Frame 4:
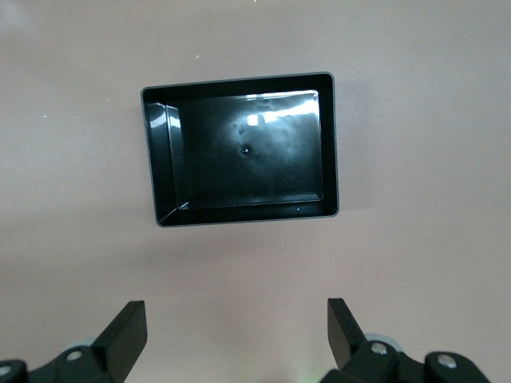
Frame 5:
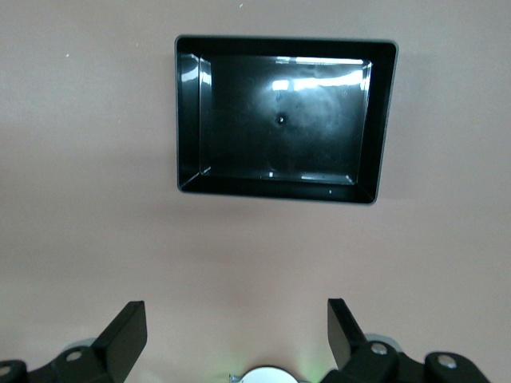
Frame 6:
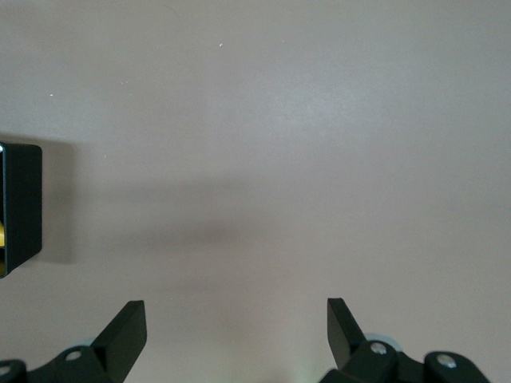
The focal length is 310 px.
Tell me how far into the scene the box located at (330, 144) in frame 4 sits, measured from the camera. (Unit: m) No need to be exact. 0.55 metres
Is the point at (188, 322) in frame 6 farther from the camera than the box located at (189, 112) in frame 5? yes
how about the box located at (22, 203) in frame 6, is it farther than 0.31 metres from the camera yes
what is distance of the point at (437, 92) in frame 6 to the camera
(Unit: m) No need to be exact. 0.58 metres
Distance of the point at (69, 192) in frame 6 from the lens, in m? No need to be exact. 0.62 metres
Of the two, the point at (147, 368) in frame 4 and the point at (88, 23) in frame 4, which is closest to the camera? the point at (88, 23) in frame 4
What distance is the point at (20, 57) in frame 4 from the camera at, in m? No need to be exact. 0.62 metres
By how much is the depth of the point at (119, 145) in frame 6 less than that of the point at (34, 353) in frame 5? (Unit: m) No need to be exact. 0.17 metres
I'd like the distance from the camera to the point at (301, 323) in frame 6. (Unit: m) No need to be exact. 0.66 metres
